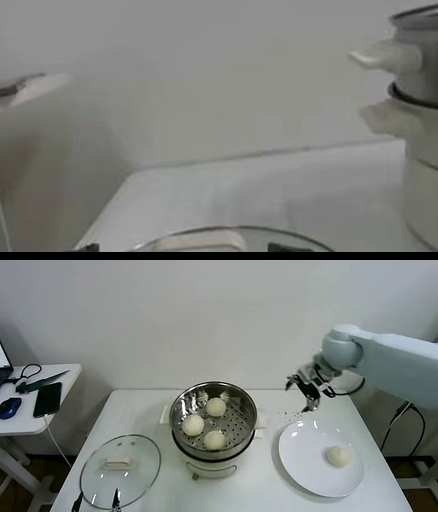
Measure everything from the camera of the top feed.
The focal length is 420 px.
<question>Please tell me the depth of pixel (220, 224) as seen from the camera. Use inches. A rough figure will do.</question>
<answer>21 in.</answer>
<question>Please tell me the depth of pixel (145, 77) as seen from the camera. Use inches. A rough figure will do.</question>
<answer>30 in.</answer>
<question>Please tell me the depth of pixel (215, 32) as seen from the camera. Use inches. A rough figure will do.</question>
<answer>29 in.</answer>
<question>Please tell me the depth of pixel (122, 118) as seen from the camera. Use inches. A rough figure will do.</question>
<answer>31 in.</answer>
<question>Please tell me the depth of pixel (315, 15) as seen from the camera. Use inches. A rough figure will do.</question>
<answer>28 in.</answer>
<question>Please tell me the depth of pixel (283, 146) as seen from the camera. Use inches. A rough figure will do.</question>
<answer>31 in.</answer>
